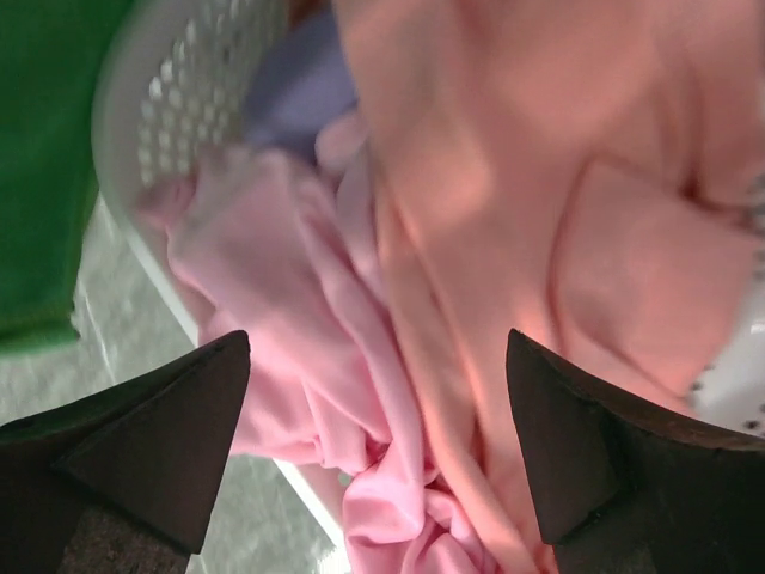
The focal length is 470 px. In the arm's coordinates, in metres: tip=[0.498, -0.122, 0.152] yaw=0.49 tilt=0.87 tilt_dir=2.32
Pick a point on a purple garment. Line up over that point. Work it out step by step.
Purple garment: pixel (301, 89)
Where the gripper would land: (407, 328)
Gap right in the picture ≈ -0.061 m
Gap up in the picture ≈ 0.109 m
Picture right, in the arm's axes = (cos(yaw), sin(yaw)) = (cos(0.49), sin(0.49)) = (0.882, 0.471)
Picture up, in the arm's axes = (-sin(yaw), cos(yaw)) = (-0.471, 0.882)
Move = gap right * picture right + gap up * picture up = -0.061 * (0.882, 0.471) + 0.109 * (-0.471, 0.882) = (-0.105, 0.067) m
New position = tip + move = (0.498, -0.122) + (-0.105, 0.067) = (0.393, -0.055) m
Distance to move = sqrt((-0.105)^2 + 0.067^2) = 0.125 m
Lined up before moving (within 0.02 m)? 0.125 >= 0.02, so no
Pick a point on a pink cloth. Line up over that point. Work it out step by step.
Pink cloth: pixel (277, 248)
Where the gripper would land: (407, 328)
Gap right in the picture ≈ -0.055 m
Gap up in the picture ≈ 0.031 m
Picture right, in the arm's axes = (cos(yaw), sin(yaw)) = (cos(0.49), sin(0.49)) = (0.882, 0.471)
Picture up, in the arm's axes = (-sin(yaw), cos(yaw)) = (-0.471, 0.882)
Move = gap right * picture right + gap up * picture up = -0.055 * (0.882, 0.471) + 0.031 * (-0.471, 0.882) = (-0.063, 0.001) m
New position = tip + move = (0.498, -0.122) + (-0.063, 0.001) = (0.435, -0.121) m
Distance to move = sqrt((-0.063)^2 + 0.001^2) = 0.063 m
Lined up before moving (within 0.02 m)? 0.063 >= 0.02, so no
